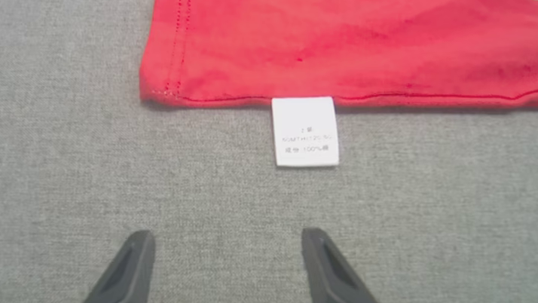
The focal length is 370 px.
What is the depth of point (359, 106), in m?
0.164
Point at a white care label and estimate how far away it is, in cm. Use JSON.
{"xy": [304, 116], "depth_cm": 15.4}
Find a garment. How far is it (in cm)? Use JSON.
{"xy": [491, 16], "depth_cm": 19.6}
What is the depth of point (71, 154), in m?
0.147
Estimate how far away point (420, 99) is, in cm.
16.1
